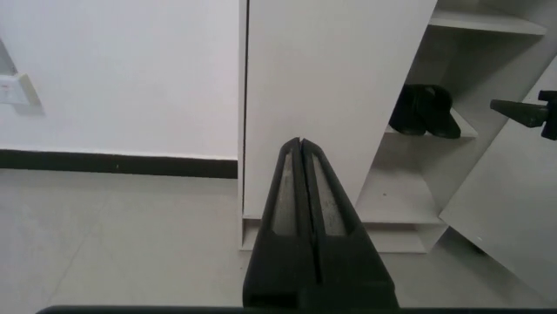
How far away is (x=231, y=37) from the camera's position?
0.664 meters

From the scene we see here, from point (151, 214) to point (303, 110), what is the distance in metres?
0.554

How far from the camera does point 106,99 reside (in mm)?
736

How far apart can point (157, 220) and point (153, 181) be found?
13.5 centimetres

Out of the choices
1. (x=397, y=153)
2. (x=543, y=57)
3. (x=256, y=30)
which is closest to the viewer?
(x=256, y=30)

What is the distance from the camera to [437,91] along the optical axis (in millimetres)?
679

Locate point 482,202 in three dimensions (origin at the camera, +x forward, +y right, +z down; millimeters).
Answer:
(619, 457, 96)

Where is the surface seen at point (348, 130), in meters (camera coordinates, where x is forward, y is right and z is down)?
(0.521, 0.132, -0.054)

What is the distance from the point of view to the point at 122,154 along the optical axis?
82.7 cm

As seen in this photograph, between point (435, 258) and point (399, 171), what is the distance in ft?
0.884

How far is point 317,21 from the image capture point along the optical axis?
399 mm

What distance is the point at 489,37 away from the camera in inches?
23.89

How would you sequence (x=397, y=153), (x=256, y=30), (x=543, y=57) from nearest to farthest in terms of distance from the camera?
1. (x=256, y=30)
2. (x=543, y=57)
3. (x=397, y=153)

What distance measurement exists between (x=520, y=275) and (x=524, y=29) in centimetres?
47.4

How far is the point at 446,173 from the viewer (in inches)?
28.52

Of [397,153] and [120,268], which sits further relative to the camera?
[397,153]

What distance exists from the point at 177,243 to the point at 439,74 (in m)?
0.832

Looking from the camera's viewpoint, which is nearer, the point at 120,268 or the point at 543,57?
the point at 543,57

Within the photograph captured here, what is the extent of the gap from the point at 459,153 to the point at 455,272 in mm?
356

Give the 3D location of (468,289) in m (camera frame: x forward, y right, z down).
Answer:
(0.756, 0.522, 0.352)

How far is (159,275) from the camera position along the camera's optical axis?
26.83 inches

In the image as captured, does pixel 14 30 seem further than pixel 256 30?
Yes

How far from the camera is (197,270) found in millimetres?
699
